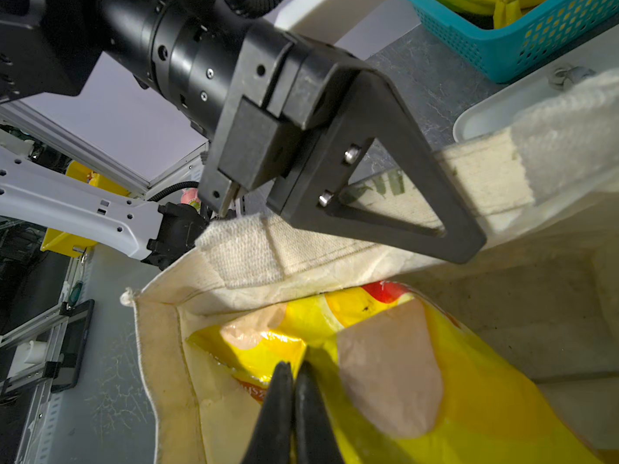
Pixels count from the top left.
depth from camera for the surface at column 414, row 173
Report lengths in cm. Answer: 11.2 cm.
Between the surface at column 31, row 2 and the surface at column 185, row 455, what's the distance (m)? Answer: 0.204 m.
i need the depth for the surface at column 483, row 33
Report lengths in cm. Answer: 30.2 cm.
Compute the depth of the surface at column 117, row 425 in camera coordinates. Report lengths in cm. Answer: 48.9 cm.
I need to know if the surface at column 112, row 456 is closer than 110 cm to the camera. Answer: Yes.
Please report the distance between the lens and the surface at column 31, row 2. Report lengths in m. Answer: 0.113 m.
